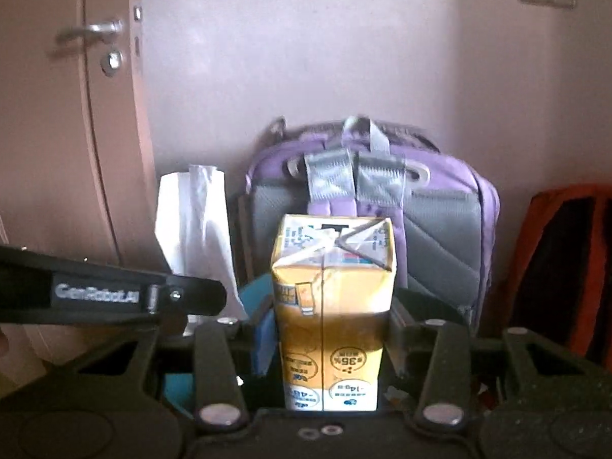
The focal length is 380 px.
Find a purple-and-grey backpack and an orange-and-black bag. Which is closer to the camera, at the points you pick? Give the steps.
Purple-and-grey backpack: at (376, 170), depth: about 38.8 cm
Orange-and-black bag: at (596, 257), depth: about 43.2 cm
Comparison: 38.8 < 43.2
Closer: purple-and-grey backpack
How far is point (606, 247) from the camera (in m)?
0.43
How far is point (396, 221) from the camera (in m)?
0.39
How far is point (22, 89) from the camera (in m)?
0.63
